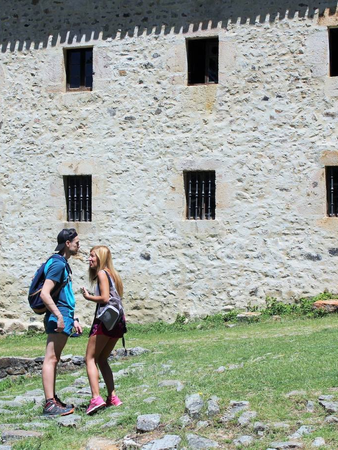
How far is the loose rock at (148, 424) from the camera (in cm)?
614.8
